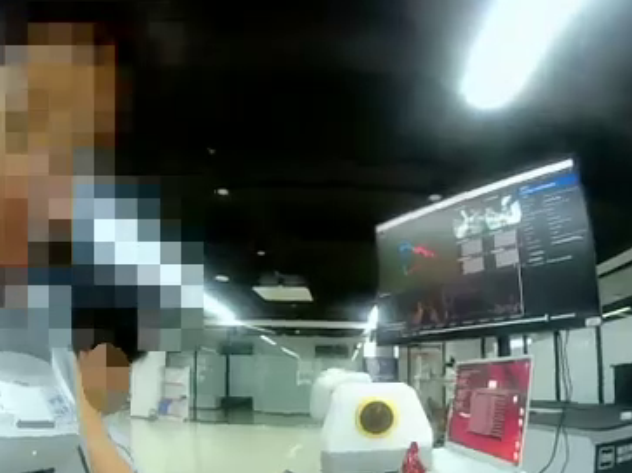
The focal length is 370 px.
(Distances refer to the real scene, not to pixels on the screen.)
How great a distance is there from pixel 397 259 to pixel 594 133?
198.6 cm

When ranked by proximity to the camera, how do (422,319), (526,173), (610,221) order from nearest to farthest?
1. (526,173)
2. (422,319)
3. (610,221)

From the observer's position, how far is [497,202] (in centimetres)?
75.8

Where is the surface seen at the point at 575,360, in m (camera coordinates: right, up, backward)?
(3.250, -1.481, -3.597)

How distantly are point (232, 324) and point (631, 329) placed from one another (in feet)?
18.00

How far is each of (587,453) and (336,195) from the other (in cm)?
279.7

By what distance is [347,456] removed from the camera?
20.9cm

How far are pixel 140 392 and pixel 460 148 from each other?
5631 millimetres

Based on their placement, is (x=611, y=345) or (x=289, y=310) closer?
(x=611, y=345)

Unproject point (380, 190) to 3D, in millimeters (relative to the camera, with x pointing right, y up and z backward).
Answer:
(536, 402, -3126)

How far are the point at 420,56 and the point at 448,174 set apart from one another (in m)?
1.18

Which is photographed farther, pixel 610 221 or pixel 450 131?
pixel 610 221

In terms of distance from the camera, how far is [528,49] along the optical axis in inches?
51.33

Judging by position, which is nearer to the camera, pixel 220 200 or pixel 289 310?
pixel 220 200

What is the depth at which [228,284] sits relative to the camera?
18.098 feet

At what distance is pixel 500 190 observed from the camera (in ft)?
2.48

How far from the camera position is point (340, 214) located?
11.686 feet

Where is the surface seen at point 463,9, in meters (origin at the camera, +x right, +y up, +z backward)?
(0.607, 1.176, -1.471)

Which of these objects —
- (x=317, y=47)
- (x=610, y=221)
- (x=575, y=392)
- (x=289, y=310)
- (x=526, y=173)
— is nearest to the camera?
(x=526, y=173)

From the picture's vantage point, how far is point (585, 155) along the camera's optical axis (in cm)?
211.6

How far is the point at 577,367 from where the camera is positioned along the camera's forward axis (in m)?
3.55

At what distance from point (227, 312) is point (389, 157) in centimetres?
384.0

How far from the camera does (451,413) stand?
0.85 meters
